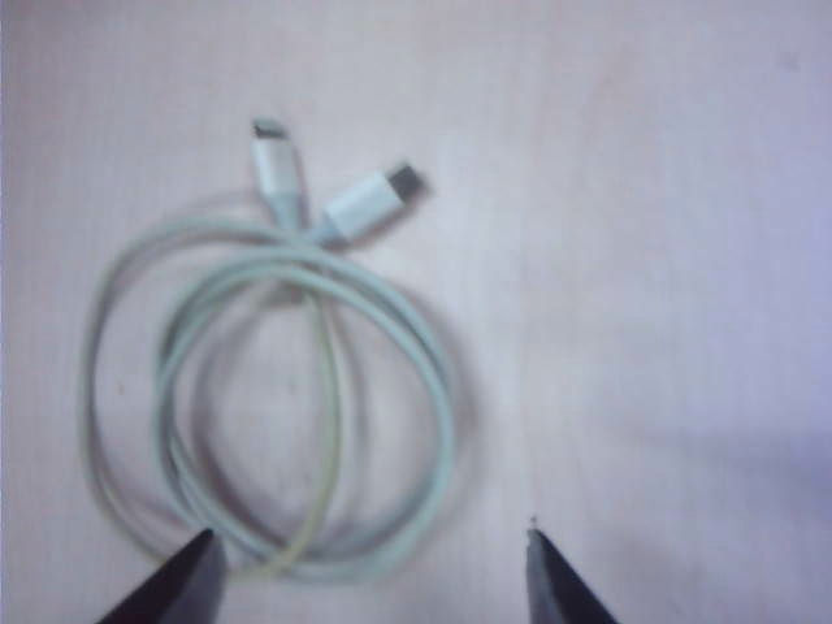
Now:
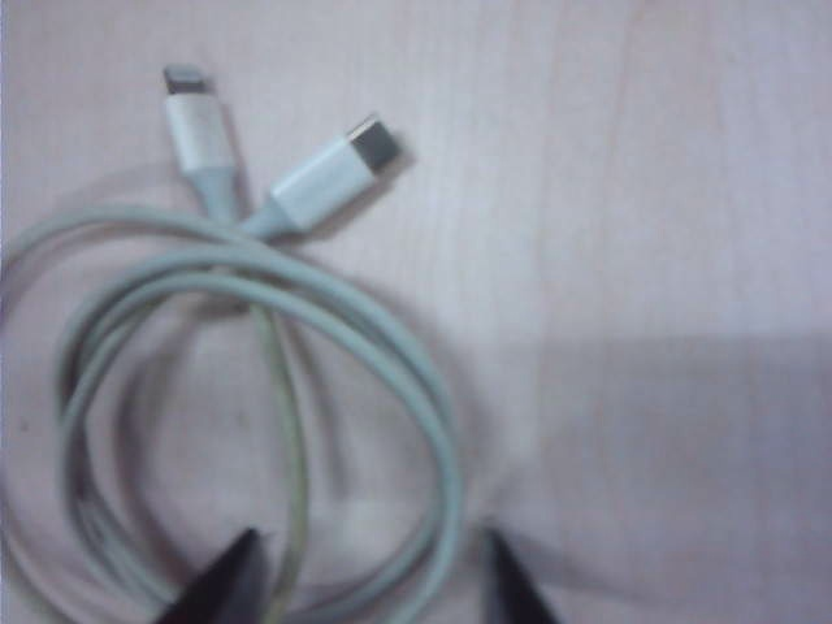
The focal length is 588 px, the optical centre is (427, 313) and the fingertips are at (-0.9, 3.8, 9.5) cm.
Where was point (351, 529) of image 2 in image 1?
[370, 475]
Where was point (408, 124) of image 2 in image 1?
[430, 166]
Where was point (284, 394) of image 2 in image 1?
[326, 363]
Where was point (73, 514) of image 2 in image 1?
[159, 455]
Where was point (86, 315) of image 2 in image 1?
[183, 299]
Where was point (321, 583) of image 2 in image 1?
[345, 516]
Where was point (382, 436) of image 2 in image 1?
[399, 401]
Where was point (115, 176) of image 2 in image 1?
[210, 196]
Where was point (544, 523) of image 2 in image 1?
[518, 470]
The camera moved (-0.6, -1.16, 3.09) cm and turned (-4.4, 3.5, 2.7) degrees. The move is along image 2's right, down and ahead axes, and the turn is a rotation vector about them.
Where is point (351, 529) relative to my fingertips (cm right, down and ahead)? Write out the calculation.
Match in image 1: (370, 475)
Lens distortion: small
With the camera's turn undone = (370, 475) rotated by (4.4, -3.5, -2.7) degrees = (341, 432)
Parallax in y = 432 - 529 = -97 px
Pixels from centre = 432 - 313 = 119 px
Depth = (focal length × move down - pixels from centre × move ahead) / parallax = (588 × (-1.16) - 119 × 3.09) / (-97) = (-682.08 - 367.71) / (-97) = -1049.79 / (-97) = 10.8 cm
Right of the camera = (x - centre x) × depth / focal length = (351 - 427) × 10.8 / 588 = -1.4 cm
Down from the camera = (y - centre y) × depth / focal length = (529 - 313) × 10.8 / 588 = 4.0 cm
From the fingertips = (right, down, depth) - fingertips = (-1.4, 4.0, 10.8) - (-0.9, 3.8, 9.5) = (-0.5, 0.2, 1.3) cm
Between the fingers? maybe
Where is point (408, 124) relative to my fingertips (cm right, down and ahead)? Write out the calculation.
Match in image 1: (430, 166)
Lens distortion: small
With the camera's turn undone = (430, 166) rotated by (4.4, -3.5, -2.7) degrees = (386, 118)
Parallax in x = 386 - 408 = -22 px
Pixels from centre = 386 - 427 = -41 px
Depth = (focal length × move right - pixels from centre × move ahead) / parallax = (588 × (-0.6) - (-41) × 3.09) / (-22) = (-352.8 - (-126.69)) / (-22) = -226.11 / (-22) = 10.3 cm
Right of the camera = (x - centre x) × depth / focal length = (408 - 427) × 10.3 / 588 = -0.3 cm
Down from the camera = (y - centre y) × depth / focal length = (124 - 313) × 10.3 / 588 = -3.3 cm
From the fingertips = (right, down, depth) - fingertips = (-0.3, -3.3, 10.3) - (-0.9, 3.8, 9.5) = (0.6, -7.1, 0.8) cm
Between the fingers? no
